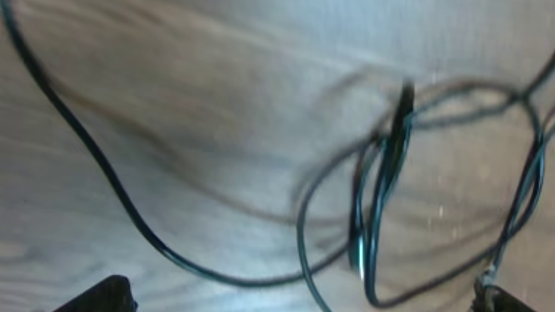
1. Say whether the surface at (471, 170) is located less than 50 centimeters from the camera that shot this.
1: Yes
2: No
1: Yes
2. Say whether the surface at (529, 178) is located less than 50 centimeters from the camera that shot this.
1: No
2: Yes
2: Yes
3. Say whether the surface at (156, 68) is located less than 10 centimeters from the camera that shot this.
1: No
2: Yes
1: No
4. Say whether the surface at (456, 59) is located less than 19 centimeters from the camera that shot this.
1: No
2: Yes
1: No
5. Say whether the surface at (122, 22) is located less than 40 centimeters from the camera that shot this.
1: No
2: Yes
2: Yes
